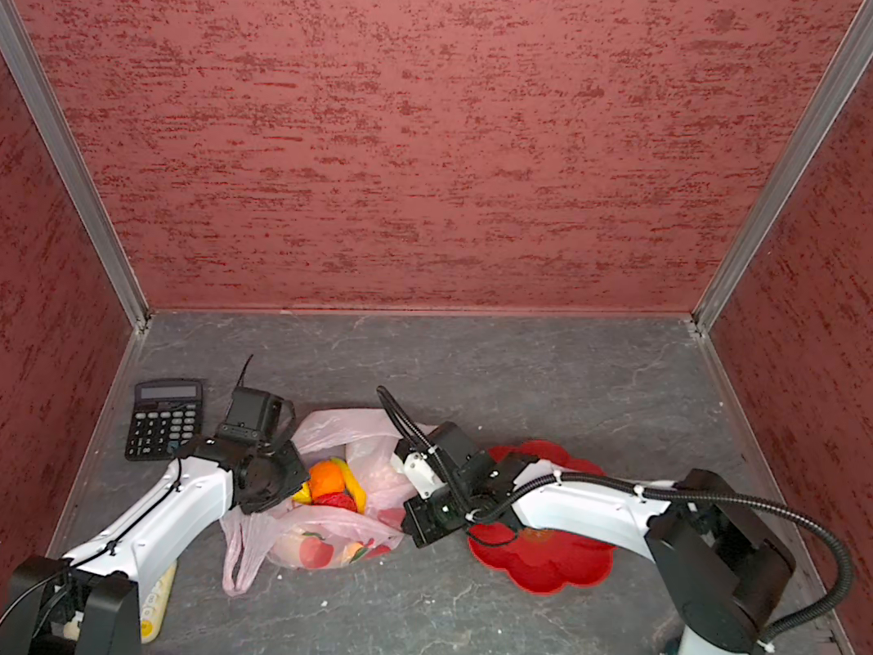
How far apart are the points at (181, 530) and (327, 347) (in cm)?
67.6
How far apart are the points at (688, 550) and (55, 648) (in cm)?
50.1
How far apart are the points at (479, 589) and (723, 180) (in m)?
0.808
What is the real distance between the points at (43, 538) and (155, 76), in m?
0.745
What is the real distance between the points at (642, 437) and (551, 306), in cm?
34.4
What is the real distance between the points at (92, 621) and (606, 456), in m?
0.837
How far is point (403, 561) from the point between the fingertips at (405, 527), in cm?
5.4
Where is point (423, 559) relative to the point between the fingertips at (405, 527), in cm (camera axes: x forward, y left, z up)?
1.1, -2.8, -5.2
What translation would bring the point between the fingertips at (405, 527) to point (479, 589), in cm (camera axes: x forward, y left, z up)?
-2.1, -11.0, -8.7
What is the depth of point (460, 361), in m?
1.166
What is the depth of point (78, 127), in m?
0.959
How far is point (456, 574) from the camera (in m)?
0.897
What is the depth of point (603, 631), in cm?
84.5
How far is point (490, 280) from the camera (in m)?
1.207
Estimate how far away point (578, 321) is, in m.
1.240
